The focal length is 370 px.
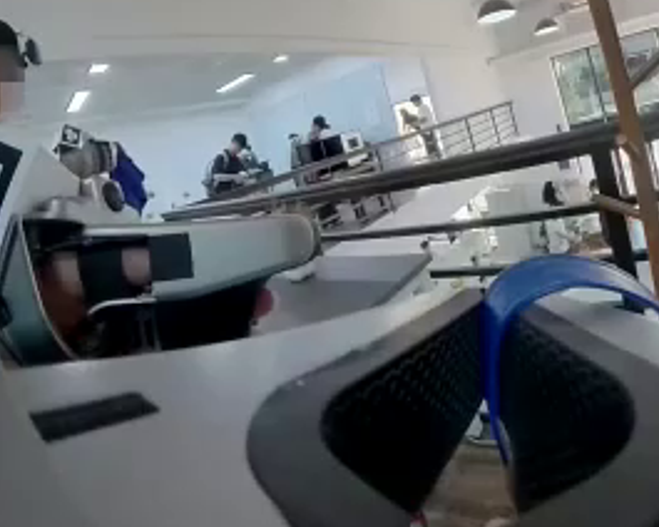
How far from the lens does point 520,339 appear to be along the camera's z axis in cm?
9.2

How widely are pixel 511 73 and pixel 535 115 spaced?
2.958 feet

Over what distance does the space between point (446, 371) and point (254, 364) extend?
0.047m

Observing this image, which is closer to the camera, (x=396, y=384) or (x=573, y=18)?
(x=396, y=384)

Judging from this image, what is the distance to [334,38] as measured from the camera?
4037 millimetres

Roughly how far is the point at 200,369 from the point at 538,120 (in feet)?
22.440

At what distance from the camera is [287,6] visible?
3.578 metres

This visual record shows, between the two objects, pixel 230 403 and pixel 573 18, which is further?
pixel 573 18

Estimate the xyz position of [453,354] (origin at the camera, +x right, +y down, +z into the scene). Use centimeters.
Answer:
(3.1, 2.6, 10.2)

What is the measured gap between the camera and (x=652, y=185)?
16.47 inches

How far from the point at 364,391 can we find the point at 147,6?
12.377 ft

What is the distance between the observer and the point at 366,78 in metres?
4.998

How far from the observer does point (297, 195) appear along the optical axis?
172.8 cm

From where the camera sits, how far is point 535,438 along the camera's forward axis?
9.4 cm

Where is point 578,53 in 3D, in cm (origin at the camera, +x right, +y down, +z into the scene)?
(401.3, -335.1, 461.0)

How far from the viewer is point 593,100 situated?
487.8 cm

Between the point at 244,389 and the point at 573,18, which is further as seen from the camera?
the point at 573,18

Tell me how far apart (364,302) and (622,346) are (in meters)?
1.011

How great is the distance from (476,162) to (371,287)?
0.489 metres

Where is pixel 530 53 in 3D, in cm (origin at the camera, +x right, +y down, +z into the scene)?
(325.5, -344.8, 501.2)

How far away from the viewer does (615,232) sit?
860 mm
